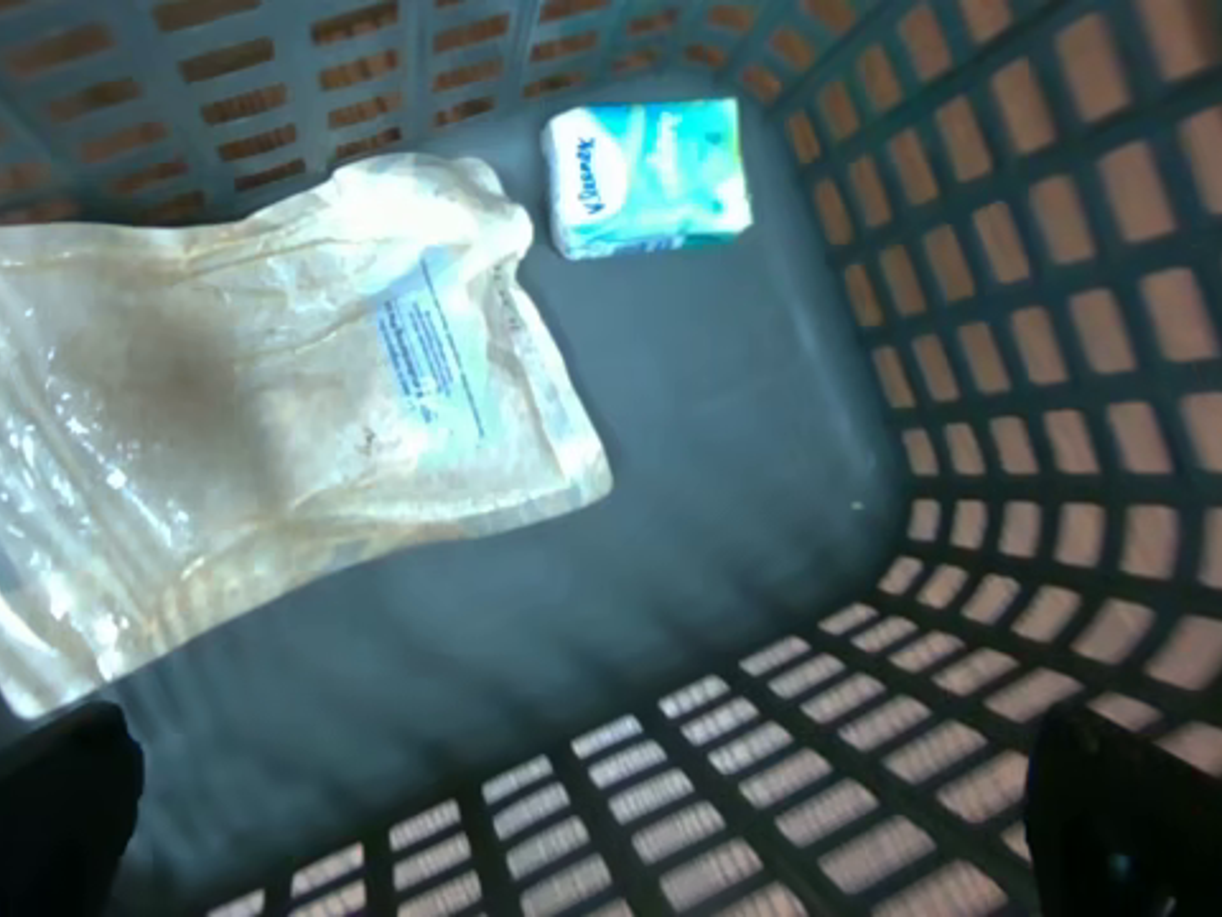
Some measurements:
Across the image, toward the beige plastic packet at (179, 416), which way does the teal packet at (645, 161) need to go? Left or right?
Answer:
left
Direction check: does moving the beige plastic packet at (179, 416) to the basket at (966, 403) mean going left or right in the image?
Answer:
right
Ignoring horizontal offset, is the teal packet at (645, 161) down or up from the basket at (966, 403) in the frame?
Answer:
up
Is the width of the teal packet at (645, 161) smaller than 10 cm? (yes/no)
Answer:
yes
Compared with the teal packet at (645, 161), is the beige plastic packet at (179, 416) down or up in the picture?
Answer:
down
